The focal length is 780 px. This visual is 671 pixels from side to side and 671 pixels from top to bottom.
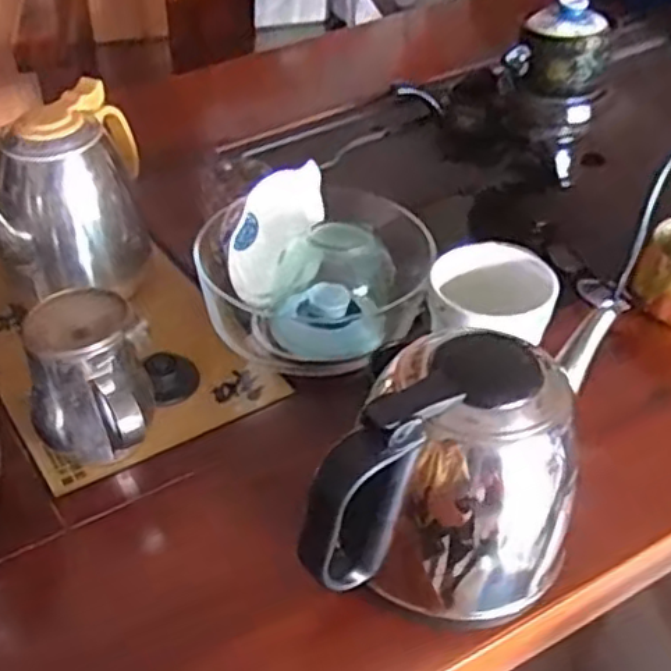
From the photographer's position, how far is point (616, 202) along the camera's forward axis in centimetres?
86.0

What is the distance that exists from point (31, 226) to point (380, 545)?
0.392 m

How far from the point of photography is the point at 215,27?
75.19 inches

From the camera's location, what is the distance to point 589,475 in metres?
0.542

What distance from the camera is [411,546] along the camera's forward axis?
18.48 inches

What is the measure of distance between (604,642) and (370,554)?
0.708 metres

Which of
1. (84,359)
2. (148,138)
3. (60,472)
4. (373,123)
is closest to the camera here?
(84,359)

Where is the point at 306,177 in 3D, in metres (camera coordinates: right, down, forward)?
(-0.025, -0.118, 0.629)

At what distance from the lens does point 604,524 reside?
1.652 feet

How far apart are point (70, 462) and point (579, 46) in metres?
0.582

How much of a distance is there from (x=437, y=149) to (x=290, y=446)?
19.64 inches

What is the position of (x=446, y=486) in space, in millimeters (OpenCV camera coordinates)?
(58, 82, 427)

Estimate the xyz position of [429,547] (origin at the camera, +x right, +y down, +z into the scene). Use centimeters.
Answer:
(5.6, 12.9, 47.2)

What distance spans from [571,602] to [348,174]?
21.67 inches

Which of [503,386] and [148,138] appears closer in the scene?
[503,386]

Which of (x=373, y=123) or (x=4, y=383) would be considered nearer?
(x=4, y=383)

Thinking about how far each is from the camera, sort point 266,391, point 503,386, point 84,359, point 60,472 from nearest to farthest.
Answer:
point 503,386 < point 84,359 < point 60,472 < point 266,391

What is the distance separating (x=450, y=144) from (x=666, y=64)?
0.350 meters

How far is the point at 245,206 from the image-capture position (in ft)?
2.000

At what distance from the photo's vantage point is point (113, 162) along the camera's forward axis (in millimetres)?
722

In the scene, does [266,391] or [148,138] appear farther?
[148,138]

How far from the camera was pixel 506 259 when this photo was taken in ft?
1.954

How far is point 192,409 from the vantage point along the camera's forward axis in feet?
1.904
